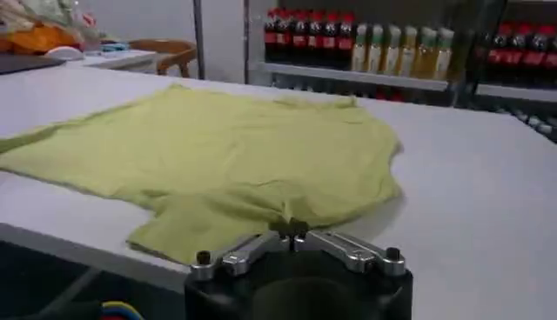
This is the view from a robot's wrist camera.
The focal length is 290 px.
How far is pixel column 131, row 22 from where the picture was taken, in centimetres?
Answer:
Around 218.1 centimetres.
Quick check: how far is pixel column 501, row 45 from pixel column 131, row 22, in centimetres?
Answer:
Around 236.4 centimetres.
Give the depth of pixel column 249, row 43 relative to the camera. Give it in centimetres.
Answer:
Around 133.4 centimetres.
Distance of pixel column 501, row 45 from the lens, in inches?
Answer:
Around 45.9 inches.
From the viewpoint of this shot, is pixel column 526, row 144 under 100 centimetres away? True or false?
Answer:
True.
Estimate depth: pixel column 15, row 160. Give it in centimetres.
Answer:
Around 35.7 centimetres.
